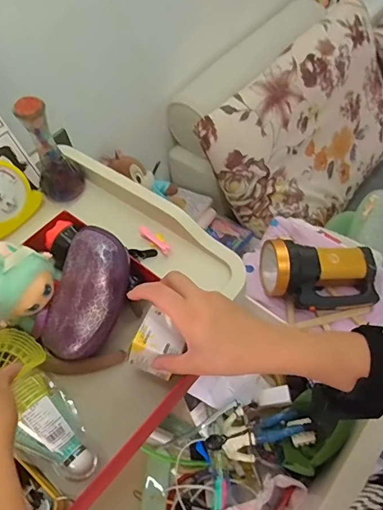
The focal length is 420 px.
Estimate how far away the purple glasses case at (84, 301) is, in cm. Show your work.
Endpoints: (113, 234), (65, 360)
Physical size ≈ 15.2 cm
Size in pixels = √((113 − 65)² + (360 − 234)²) = 135 px
Depth = focal length × physical size / size in pixels = 420 × 15.2 / 135 = 47.3 cm
